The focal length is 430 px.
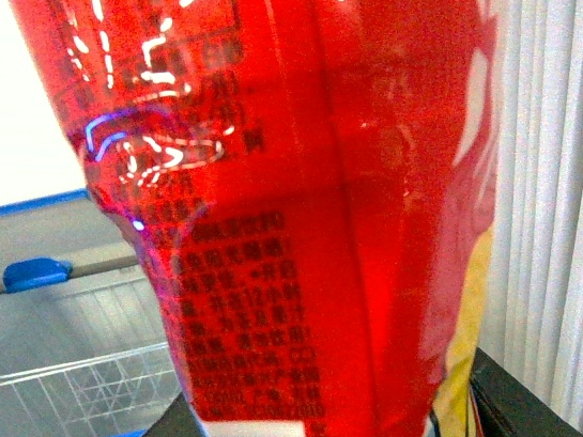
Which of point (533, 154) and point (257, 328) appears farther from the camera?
point (533, 154)

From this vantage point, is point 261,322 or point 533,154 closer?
point 261,322

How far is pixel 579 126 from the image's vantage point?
0.40 metres

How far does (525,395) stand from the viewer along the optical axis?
7.1cm

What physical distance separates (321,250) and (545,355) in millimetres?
603

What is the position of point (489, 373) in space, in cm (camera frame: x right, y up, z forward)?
(3.7, -2.9, 7.7)

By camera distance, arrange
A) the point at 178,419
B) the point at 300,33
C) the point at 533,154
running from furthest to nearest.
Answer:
the point at 533,154 → the point at 178,419 → the point at 300,33

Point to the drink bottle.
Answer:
[307,216]

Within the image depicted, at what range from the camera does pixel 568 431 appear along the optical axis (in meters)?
0.06

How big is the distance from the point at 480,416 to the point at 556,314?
1.686 ft

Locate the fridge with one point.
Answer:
(62, 312)

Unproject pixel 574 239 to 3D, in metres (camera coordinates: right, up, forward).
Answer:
(0.302, -0.023, 0.438)

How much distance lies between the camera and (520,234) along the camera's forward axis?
54.4 centimetres

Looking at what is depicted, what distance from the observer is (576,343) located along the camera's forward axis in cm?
46.0

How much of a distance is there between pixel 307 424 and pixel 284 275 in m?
0.02

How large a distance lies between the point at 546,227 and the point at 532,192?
0.146 feet

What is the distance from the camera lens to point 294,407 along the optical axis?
0.06 m

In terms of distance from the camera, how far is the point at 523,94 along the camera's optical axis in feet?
1.57

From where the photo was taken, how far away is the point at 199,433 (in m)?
0.07
